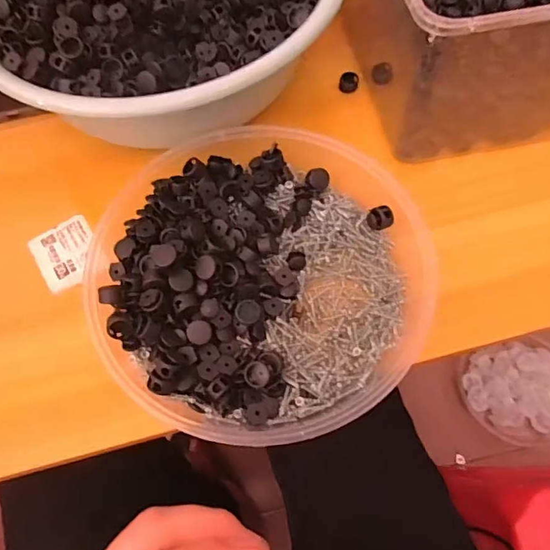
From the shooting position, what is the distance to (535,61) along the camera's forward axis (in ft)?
1.357

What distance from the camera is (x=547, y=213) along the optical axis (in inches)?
15.57

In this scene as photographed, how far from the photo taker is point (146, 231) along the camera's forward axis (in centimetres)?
33.6

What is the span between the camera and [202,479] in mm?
628

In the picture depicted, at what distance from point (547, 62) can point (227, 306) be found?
342 mm

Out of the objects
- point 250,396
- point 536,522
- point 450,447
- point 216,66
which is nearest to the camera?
point 250,396

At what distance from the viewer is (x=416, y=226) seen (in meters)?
0.323

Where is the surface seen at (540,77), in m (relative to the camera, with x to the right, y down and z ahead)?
(0.220, -0.163, 0.404)

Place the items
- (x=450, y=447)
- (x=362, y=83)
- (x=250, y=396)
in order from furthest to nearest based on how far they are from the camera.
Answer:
(x=450, y=447)
(x=362, y=83)
(x=250, y=396)

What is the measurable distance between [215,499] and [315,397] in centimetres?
41.3

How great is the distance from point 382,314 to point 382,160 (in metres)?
0.156

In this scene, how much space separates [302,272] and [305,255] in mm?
14

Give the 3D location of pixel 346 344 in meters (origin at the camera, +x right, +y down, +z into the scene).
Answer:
(0.048, 0.047, 0.320)

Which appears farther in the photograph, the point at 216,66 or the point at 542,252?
the point at 542,252

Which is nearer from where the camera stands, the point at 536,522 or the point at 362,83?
the point at 362,83

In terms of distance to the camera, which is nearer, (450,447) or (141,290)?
(141,290)

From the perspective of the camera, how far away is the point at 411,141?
388mm

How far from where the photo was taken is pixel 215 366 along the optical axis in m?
0.307

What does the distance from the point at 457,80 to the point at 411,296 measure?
0.211 meters

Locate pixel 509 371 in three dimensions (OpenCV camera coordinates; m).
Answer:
(0.385, 0.160, 0.792)

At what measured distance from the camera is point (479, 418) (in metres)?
0.777

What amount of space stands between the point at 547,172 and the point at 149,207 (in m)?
0.321

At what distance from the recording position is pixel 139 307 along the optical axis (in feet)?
1.013
